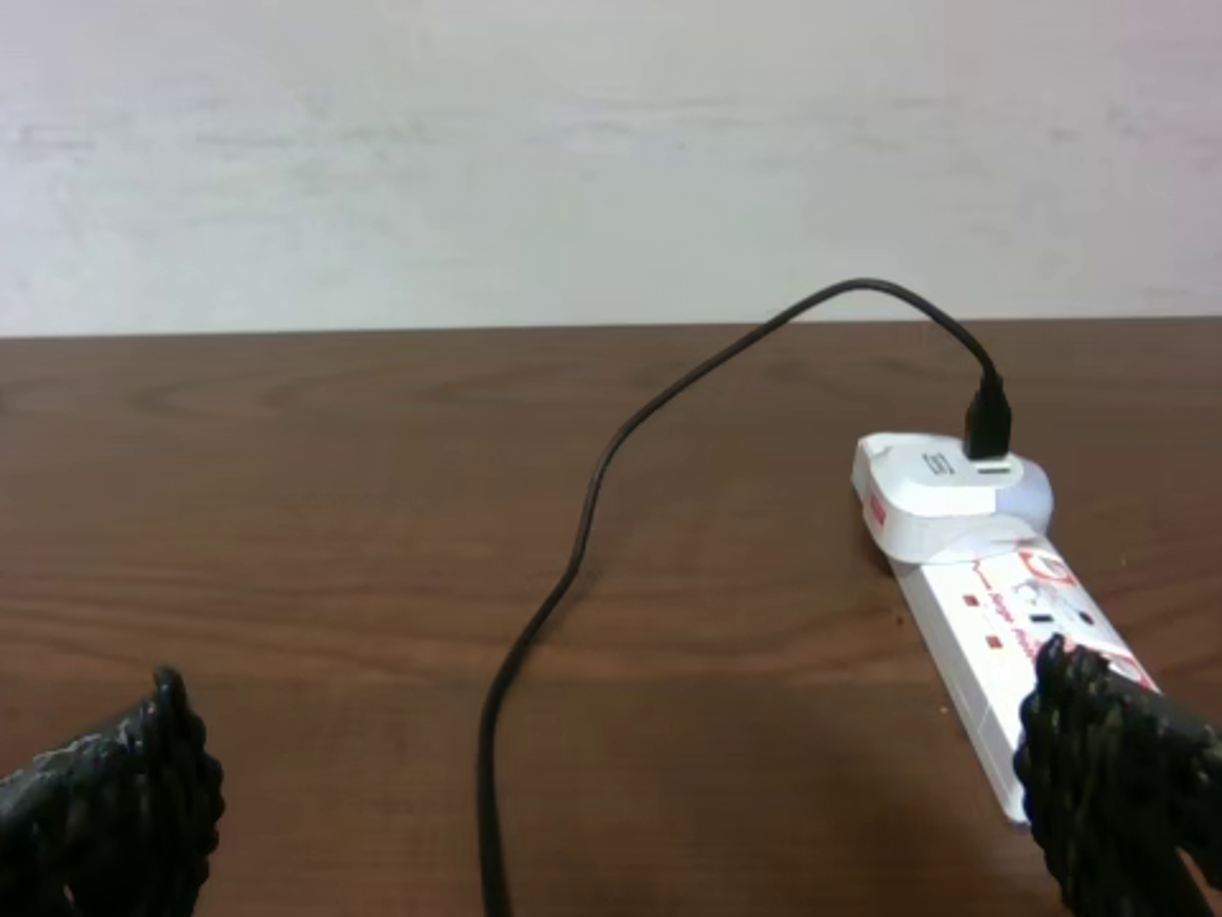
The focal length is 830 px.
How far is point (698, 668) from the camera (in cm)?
32.6
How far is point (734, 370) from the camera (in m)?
0.551
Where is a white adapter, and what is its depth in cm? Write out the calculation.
Pixel: (955, 510)
Endpoints: (924, 639), (1069, 570)
Span in the image = √((1069 - 924)² + (639 - 570)²) = 161 px
True span ≈ 6.6 cm
Depth = focal length · true span / span in the image = 830 · 6.6 / 161 = 34.0 cm
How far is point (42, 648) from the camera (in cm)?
34.6
